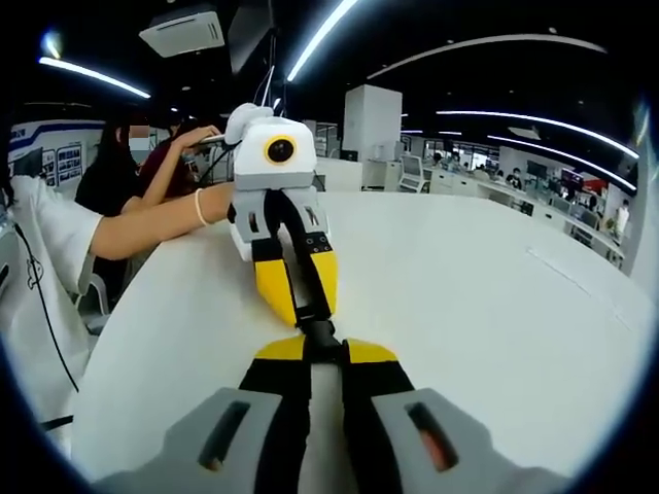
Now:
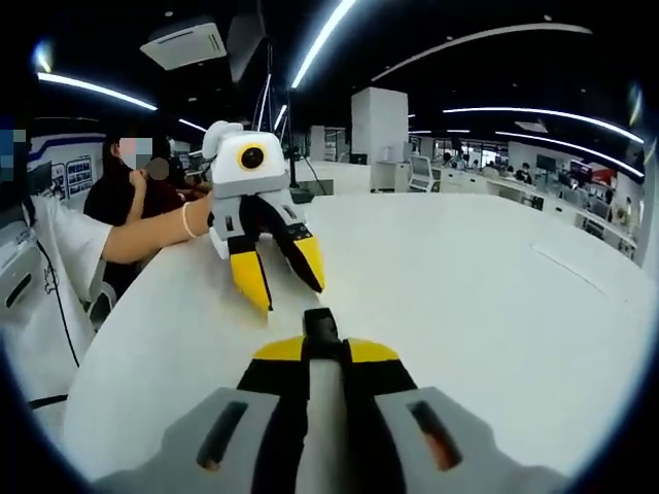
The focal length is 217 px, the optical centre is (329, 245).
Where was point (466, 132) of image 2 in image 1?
[458, 134]
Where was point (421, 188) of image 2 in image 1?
[412, 188]
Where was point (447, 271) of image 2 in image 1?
[461, 272]
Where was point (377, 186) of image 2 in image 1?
[366, 184]
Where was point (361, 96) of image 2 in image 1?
[356, 93]
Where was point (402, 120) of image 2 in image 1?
[395, 119]
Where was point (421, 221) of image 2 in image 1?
[427, 223]
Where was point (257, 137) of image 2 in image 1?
[289, 128]
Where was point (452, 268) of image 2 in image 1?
[465, 269]
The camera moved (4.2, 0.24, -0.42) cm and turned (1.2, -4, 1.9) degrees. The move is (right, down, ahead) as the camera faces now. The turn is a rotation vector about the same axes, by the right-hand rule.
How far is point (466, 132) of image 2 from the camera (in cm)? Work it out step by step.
Same point in image 1: (458, 134)
Lens distortion: too large to triangulate
Estimated depth ≈ 424.1 cm
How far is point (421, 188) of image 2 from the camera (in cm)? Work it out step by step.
Same point in image 1: (412, 188)
Lens distortion: too large to triangulate
Estimated depth ≈ 301.0 cm
